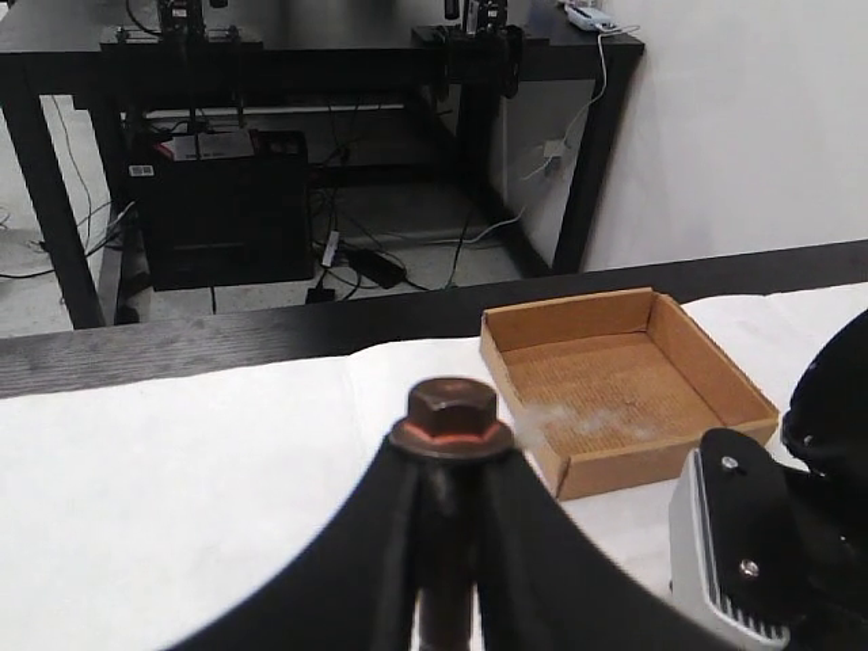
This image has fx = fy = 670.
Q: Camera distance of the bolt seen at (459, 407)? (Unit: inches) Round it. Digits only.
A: 4
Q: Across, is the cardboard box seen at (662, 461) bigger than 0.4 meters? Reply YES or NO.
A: NO
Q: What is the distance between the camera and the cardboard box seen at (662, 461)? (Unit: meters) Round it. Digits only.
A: 0.43
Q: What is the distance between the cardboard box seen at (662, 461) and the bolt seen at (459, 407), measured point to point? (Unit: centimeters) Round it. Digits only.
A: 36
